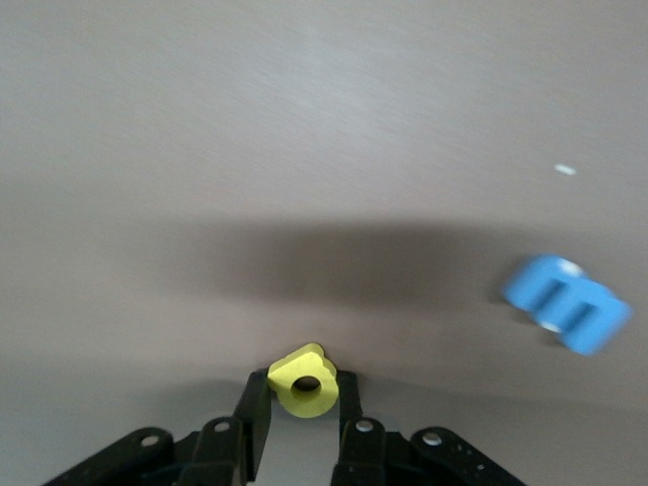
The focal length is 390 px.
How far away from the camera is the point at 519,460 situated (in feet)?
0.52

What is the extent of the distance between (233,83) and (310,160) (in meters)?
0.04

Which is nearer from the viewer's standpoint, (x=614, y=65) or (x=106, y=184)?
(x=614, y=65)

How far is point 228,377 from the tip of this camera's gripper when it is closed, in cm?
3.2

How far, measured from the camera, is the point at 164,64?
142 mm

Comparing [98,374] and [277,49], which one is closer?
[277,49]

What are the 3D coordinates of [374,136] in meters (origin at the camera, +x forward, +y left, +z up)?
(0.141, -0.017, 0.040)

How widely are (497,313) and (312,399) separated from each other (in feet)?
0.26

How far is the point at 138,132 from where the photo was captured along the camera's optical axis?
0.483 ft

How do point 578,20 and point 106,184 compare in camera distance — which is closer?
point 578,20

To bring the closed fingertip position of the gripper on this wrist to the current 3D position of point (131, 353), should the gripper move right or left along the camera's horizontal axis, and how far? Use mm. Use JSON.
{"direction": "left", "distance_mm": 72}

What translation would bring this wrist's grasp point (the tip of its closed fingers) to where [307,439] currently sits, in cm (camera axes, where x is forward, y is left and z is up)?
(0.0, -0.2, -1.9)

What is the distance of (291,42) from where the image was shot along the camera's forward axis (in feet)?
0.45

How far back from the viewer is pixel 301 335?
0.16 metres

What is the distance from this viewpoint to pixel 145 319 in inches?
6.29

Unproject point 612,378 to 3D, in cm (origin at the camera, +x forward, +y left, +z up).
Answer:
(15.0, -11.0, -5.0)

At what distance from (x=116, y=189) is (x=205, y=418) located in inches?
3.96

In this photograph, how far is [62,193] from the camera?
6.04 inches

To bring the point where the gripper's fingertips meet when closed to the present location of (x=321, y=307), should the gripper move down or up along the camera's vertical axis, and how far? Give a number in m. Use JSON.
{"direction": "up", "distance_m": 0.039}

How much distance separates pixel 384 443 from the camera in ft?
0.36

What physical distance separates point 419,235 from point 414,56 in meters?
0.06

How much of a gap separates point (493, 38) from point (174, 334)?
0.16m

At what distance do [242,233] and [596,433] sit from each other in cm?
16.0

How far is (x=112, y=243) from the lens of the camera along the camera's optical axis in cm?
15.5

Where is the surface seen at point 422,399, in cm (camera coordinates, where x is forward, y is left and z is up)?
(15.7, -3.8, -6.1)
